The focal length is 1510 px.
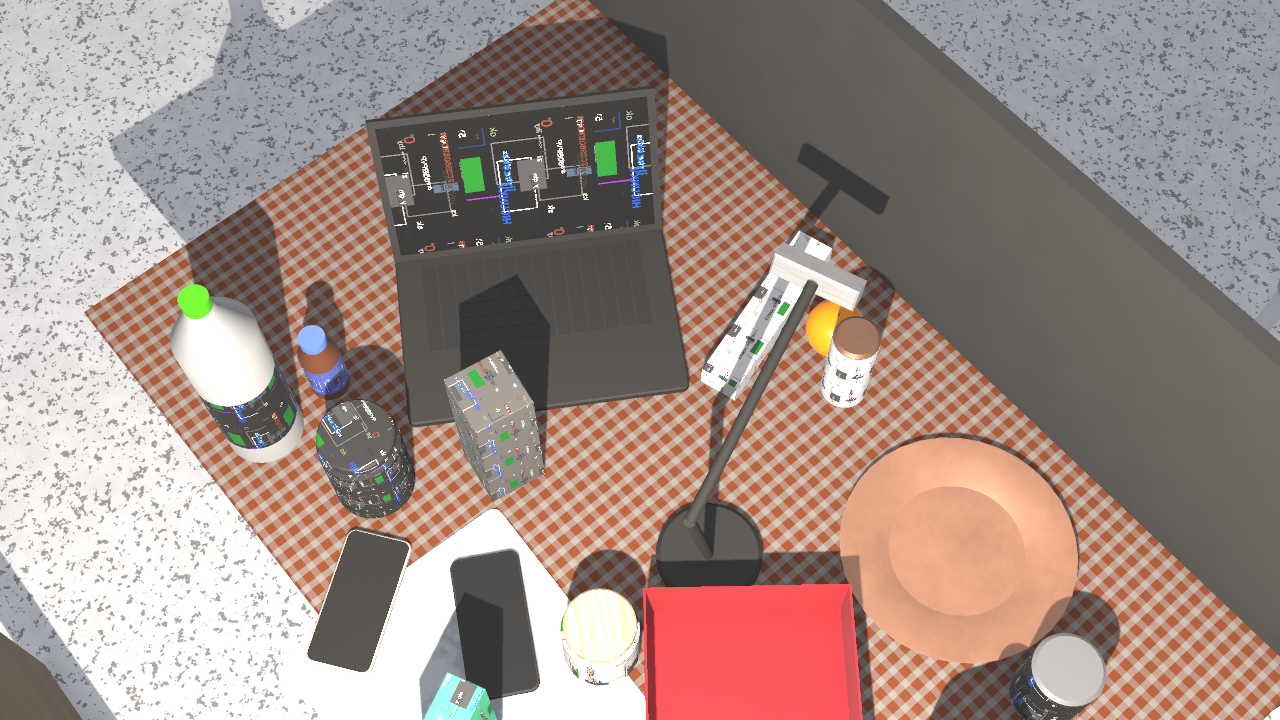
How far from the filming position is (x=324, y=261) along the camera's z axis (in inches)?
72.14

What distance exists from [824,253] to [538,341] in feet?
1.167

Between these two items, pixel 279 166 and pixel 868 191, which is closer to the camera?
pixel 868 191

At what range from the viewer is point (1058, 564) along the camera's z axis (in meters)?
1.648

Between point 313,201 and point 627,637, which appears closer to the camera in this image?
point 627,637

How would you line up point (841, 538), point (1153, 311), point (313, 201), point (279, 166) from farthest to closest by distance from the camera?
point (279, 166)
point (313, 201)
point (841, 538)
point (1153, 311)

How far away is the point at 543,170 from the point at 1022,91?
1434mm

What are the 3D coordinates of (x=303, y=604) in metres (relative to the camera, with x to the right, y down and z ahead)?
(-0.543, 0.395, 2.436)

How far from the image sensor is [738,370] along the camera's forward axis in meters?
1.729

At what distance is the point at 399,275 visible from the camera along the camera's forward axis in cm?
181.0

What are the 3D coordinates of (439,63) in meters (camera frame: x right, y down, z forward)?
(-0.387, -0.572, 2.912)

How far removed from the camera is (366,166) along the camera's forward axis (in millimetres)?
1893

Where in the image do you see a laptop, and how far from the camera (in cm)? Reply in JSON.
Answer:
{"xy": [531, 248], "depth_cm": 182.6}

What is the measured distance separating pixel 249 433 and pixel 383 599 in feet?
0.761

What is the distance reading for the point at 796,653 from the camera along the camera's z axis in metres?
1.612

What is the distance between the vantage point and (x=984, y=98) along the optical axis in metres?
1.444

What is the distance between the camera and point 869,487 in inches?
66.43

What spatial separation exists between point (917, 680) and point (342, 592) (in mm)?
625

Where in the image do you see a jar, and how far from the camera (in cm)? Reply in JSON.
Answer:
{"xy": [600, 637], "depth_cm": 152.3}
